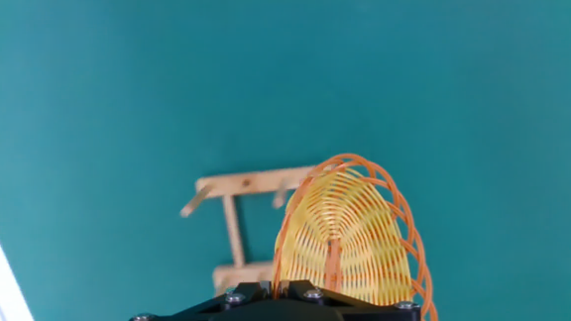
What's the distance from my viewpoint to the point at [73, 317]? 57.6 cm
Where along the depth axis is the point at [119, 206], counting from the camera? 54.0 cm
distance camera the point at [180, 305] 55.7 cm
